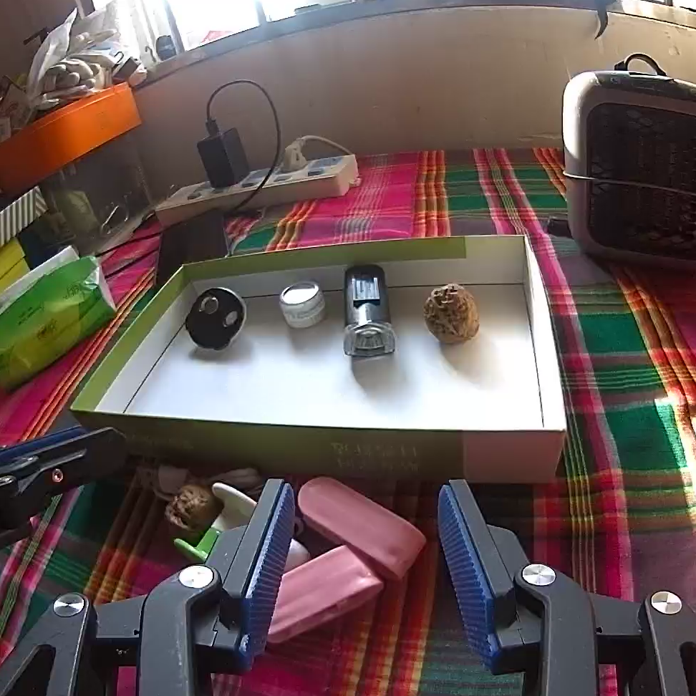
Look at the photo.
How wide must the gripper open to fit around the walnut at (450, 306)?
1.1 in wide.
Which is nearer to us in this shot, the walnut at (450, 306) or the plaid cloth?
The plaid cloth.
